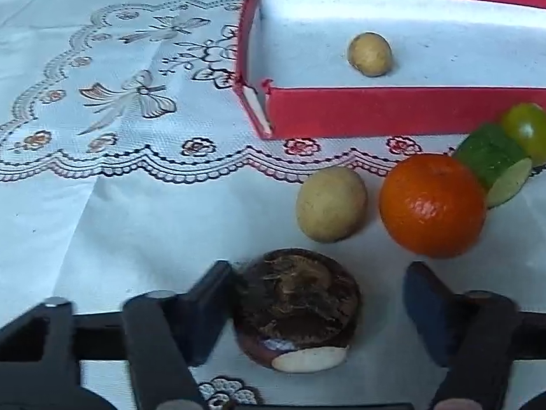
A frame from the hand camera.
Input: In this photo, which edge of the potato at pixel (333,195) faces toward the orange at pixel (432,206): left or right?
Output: Right
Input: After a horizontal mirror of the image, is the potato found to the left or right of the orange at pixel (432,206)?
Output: Right
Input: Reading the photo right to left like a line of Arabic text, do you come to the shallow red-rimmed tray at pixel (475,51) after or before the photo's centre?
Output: Before
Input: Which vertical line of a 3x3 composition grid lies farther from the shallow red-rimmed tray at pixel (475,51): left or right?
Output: Left
